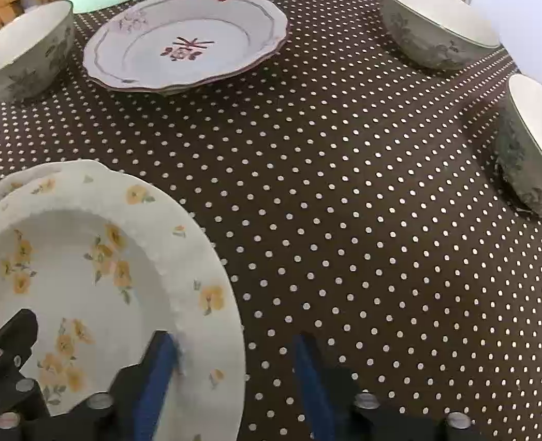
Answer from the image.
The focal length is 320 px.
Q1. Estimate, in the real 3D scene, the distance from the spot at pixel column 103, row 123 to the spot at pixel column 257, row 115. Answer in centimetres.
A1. 11.7 centimetres

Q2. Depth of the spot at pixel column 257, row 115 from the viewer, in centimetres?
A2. 22.0 centimetres

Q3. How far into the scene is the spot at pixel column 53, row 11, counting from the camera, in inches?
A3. 8.3 inches

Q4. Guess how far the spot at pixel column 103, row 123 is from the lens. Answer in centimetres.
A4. 21.5 centimetres

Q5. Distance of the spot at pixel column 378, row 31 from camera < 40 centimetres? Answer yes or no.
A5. yes

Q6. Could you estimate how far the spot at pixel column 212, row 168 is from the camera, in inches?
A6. 7.8 inches

